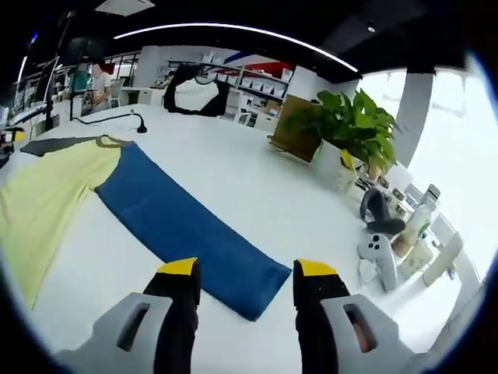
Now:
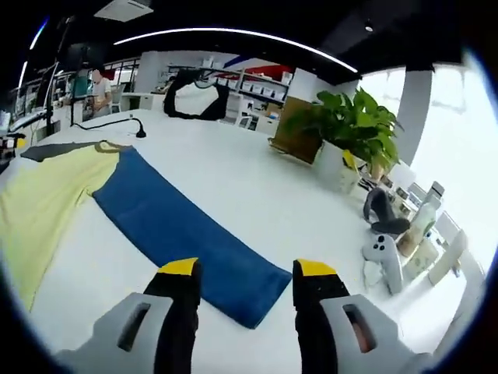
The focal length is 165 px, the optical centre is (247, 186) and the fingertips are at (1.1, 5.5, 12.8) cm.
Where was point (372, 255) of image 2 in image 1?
[367, 254]
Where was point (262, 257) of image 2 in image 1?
[263, 253]
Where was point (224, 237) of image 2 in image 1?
[226, 233]
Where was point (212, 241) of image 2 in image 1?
[213, 237]
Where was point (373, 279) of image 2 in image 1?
[368, 276]
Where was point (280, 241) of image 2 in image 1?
[279, 238]
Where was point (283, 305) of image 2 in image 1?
[282, 297]
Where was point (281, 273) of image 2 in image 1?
[280, 268]
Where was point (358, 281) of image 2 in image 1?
[353, 277]
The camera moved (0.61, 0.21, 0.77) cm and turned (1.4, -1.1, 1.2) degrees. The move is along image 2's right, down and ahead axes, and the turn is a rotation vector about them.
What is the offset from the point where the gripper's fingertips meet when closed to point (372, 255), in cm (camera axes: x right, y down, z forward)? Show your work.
Same point in image 1: (367, 254)
Lens distortion: too large to triangulate
Depth by eye ≈ 21.1 cm
Right of the camera ≈ 22.5 cm
Down from the camera ≈ 12.5 cm
From the fingertips = (right, down, depth) - fingertips = (22.5, 12.5, 21.1) - (1.1, 5.5, 12.8) = (21.4, 7.0, 8.3) cm
If I closed now, would that point be between the fingertips? no
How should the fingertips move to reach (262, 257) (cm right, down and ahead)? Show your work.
Same point in image 1: (263, 253)
Lens distortion: small
With the camera's turn undone = (263, 253) rotated by (-1.4, 1.1, -1.2) degrees = (268, 258)
Parallax in x = 268 - 262 = 6 px, too small to triangulate
Depth by eye ≈ 19.5 cm
Right of the camera ≈ 2.0 cm
Down from the camera ≈ 9.1 cm
From the fingertips = (right, down, depth) - fingertips = (2.0, 9.1, 19.5) - (1.1, 5.5, 12.8) = (0.9, 3.6, 6.7) cm
If I closed now, would that point be between the fingertips? no
